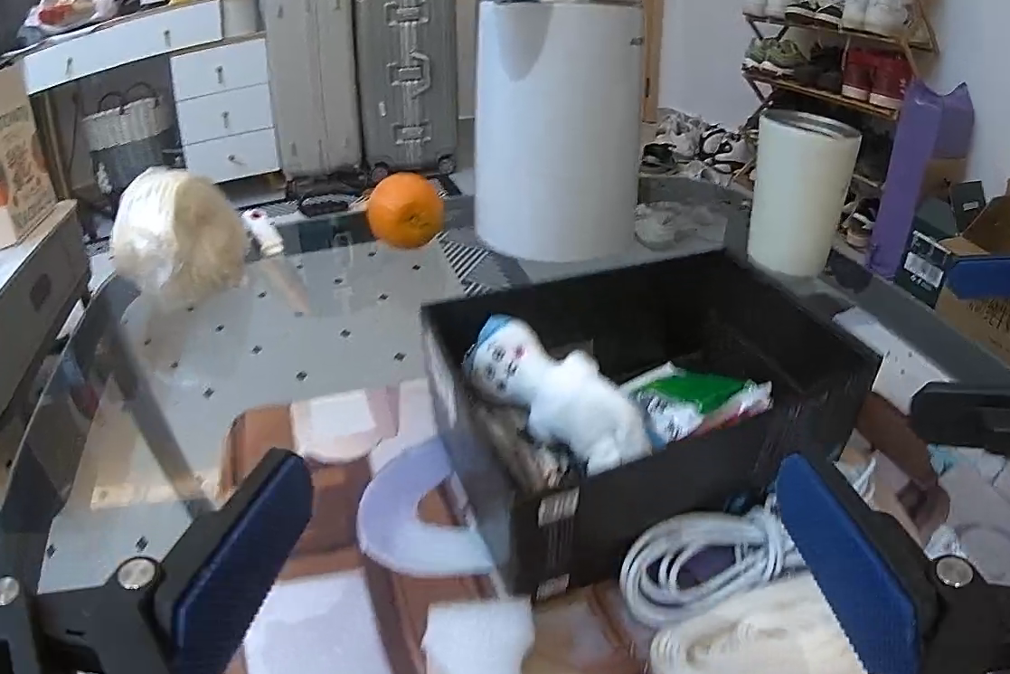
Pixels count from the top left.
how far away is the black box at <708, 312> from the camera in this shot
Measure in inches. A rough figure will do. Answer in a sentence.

The range from the camera to the black box at <708, 312> is 13 inches.

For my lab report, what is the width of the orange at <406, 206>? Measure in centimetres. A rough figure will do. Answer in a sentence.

The physical width of the orange at <406, 206> comes out to 6 centimetres.

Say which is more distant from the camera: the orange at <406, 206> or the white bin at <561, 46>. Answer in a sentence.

Looking at the orange at <406, 206> and the white bin at <561, 46>, the one further back is the orange.

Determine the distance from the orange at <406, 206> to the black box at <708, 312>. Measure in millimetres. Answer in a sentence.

The real-world distance between the orange at <406, 206> and the black box at <708, 312> is approximately 247 millimetres.

